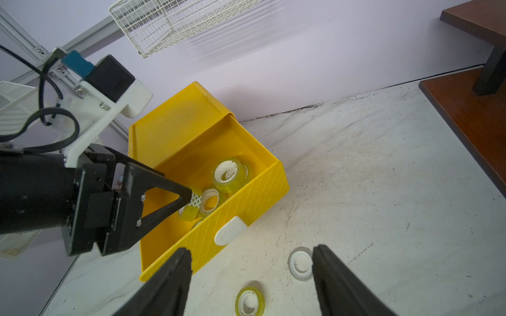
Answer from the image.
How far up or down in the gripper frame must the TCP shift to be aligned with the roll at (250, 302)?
0.264 m down
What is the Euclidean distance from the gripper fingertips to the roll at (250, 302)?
approximately 0.284 m
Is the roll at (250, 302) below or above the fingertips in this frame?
below
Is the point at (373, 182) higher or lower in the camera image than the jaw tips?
higher
